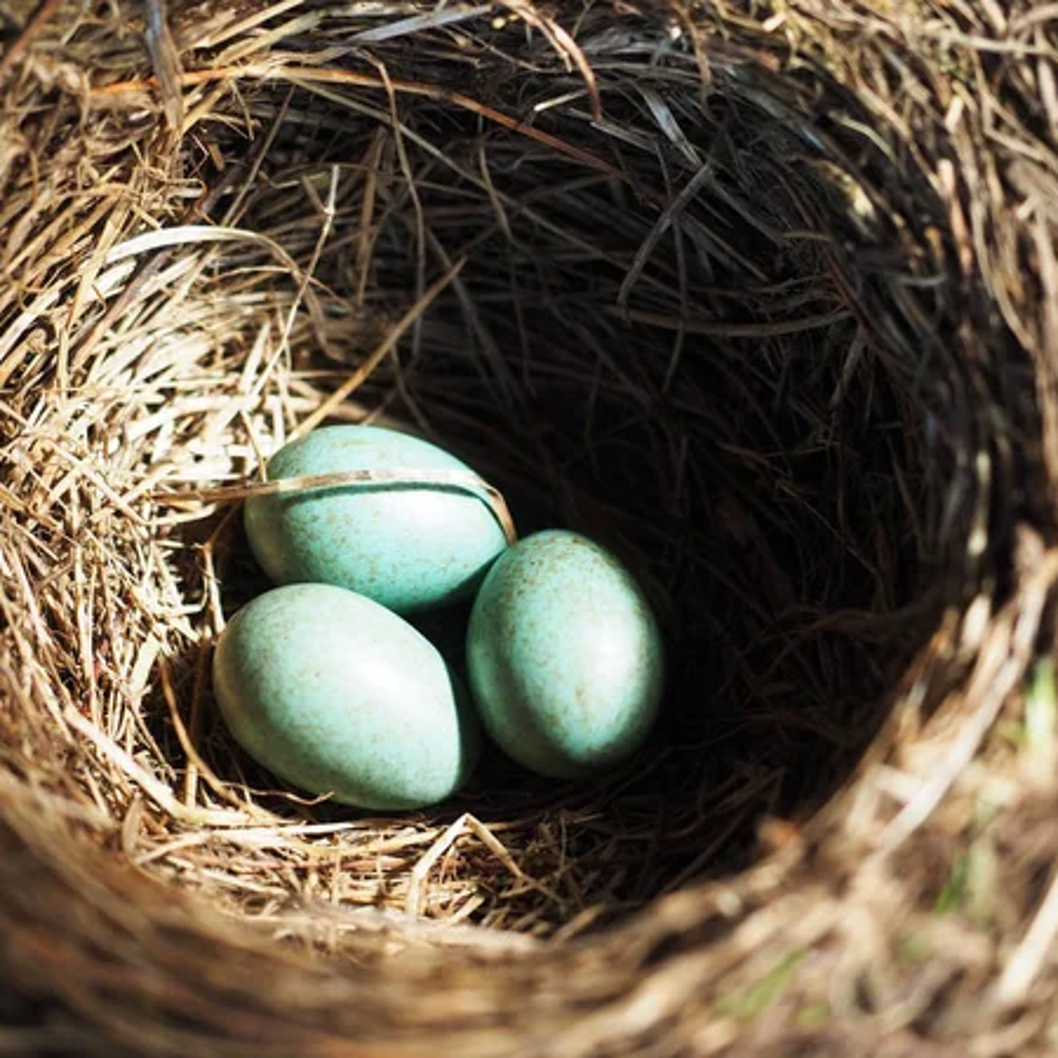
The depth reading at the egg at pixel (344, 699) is 8.9 inches.
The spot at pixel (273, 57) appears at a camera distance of 9.2 inches.
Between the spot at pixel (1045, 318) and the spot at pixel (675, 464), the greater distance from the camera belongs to the spot at pixel (675, 464).
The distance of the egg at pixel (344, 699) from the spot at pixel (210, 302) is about 2.1 inches.
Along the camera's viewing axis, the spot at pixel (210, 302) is 9.9 inches out.
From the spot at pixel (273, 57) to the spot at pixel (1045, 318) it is 3.3 inches.
